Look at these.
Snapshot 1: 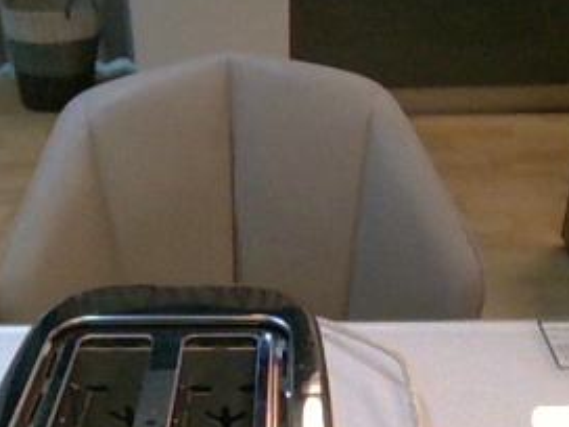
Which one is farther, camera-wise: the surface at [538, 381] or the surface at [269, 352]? the surface at [538, 381]
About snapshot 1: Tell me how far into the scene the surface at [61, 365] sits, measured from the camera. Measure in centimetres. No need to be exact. 39 centimeters
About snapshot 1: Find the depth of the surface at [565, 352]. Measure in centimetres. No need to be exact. 73 centimeters
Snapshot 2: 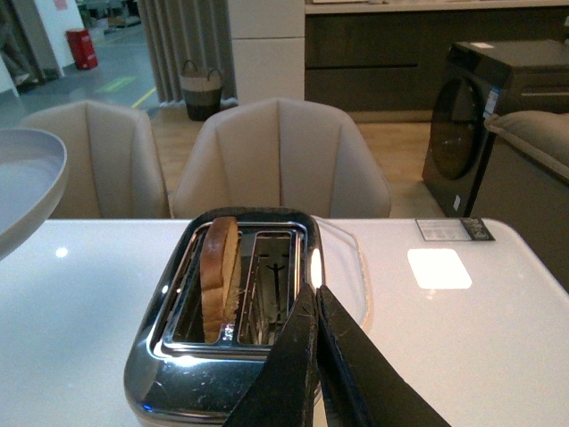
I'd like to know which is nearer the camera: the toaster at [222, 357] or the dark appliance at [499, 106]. the toaster
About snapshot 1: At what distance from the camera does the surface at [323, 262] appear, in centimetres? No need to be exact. 93 centimeters
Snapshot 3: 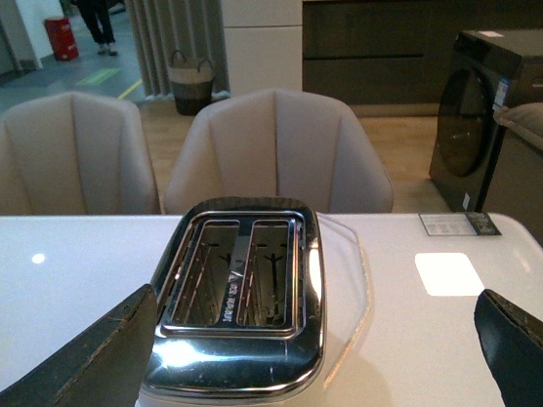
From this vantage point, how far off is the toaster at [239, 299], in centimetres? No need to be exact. 33 centimeters
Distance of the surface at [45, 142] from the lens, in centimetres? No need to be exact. 97 centimeters
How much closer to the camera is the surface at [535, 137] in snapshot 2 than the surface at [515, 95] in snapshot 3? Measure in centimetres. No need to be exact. 26 centimeters
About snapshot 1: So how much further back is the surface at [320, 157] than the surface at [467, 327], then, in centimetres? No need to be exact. 15 centimeters
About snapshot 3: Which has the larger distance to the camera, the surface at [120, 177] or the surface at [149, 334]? the surface at [120, 177]
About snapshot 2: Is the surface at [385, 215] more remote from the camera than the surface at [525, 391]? yes
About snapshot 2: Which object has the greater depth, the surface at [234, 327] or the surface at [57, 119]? the surface at [57, 119]
